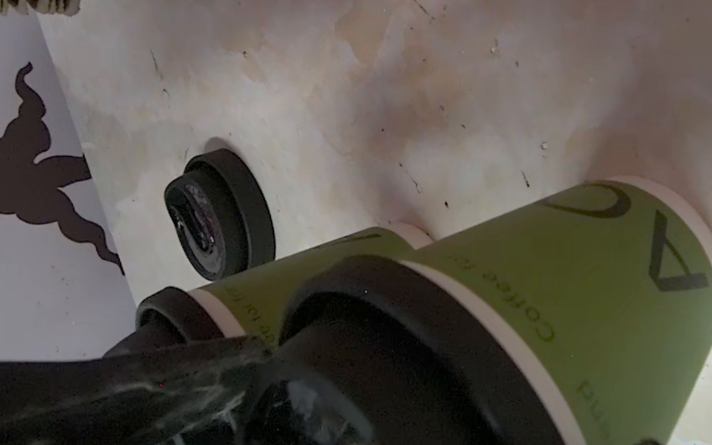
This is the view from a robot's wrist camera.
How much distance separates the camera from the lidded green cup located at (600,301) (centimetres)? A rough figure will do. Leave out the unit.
11
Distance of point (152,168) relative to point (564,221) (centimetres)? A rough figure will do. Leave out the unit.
48
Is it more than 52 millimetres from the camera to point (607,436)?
Yes
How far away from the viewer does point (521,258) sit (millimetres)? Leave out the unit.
119
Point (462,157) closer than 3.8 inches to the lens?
No
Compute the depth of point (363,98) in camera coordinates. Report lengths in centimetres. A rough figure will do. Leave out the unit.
28
